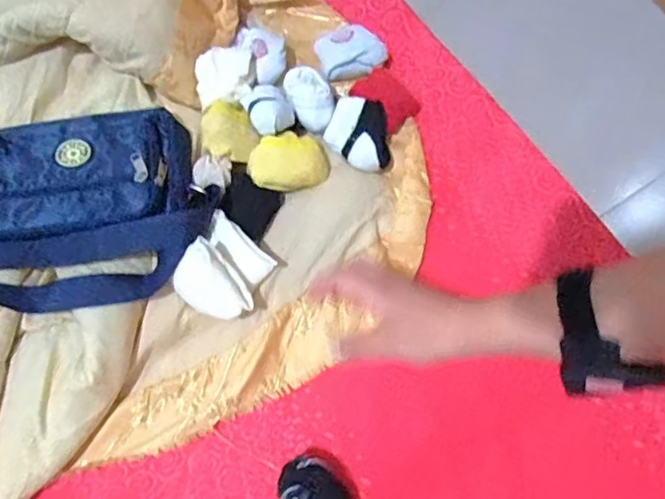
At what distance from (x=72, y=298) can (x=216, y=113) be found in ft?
0.76

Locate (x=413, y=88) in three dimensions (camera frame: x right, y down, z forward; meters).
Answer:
(0.094, -0.187, 0.627)

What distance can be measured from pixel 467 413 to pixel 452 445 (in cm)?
3.4

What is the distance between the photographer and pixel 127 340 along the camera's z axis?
502mm

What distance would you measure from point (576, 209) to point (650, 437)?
0.24 meters

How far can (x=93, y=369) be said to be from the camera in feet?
1.58

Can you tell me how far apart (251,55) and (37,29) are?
0.21 metres

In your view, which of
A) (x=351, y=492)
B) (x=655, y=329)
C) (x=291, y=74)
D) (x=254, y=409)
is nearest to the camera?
(x=655, y=329)

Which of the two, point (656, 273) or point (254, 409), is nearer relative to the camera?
point (656, 273)

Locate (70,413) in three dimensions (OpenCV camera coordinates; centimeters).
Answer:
(-23.9, 15.0, 48.9)

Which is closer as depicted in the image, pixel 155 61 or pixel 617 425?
pixel 617 425

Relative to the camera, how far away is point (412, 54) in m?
0.65

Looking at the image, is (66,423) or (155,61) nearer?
(66,423)

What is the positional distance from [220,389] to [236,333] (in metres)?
0.06

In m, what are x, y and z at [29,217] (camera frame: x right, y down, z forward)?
(-0.279, -0.029, 0.499)

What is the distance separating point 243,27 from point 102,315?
0.37 m

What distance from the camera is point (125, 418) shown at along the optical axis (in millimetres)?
528

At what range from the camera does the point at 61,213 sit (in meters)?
0.50

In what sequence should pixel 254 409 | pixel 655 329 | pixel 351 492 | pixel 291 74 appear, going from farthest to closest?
pixel 291 74
pixel 254 409
pixel 351 492
pixel 655 329

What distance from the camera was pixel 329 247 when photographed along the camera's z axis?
56.1cm

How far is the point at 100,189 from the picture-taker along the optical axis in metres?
0.51

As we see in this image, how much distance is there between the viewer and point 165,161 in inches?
20.90

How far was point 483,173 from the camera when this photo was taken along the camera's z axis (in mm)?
602
